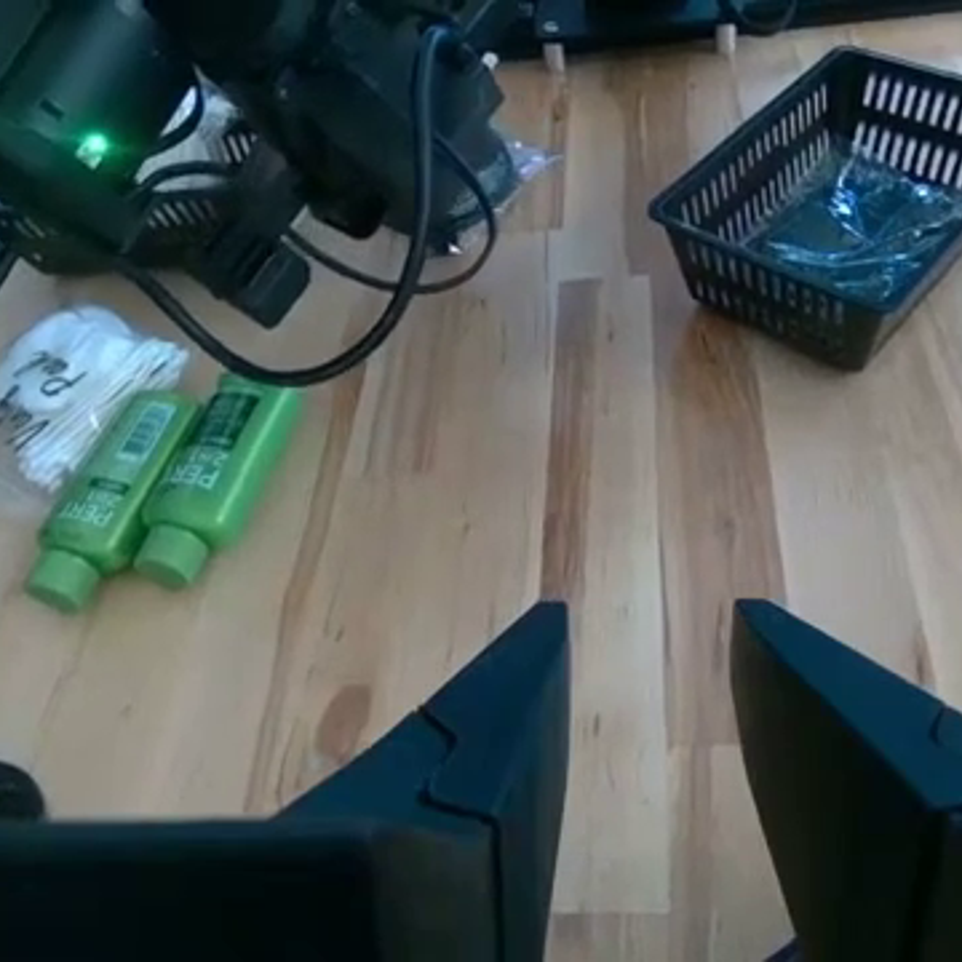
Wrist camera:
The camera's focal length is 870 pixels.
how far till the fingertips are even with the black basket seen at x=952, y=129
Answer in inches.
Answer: Roughly 13.2in ahead of the tips.
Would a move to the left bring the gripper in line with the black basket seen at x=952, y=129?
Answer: no
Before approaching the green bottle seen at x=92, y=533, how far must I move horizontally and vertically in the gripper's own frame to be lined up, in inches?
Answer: You'd move 7.8in left and 3.1in down.
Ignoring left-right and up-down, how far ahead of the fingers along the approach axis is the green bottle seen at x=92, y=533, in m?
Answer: The green bottle seen at x=92, y=533: 0.205m.
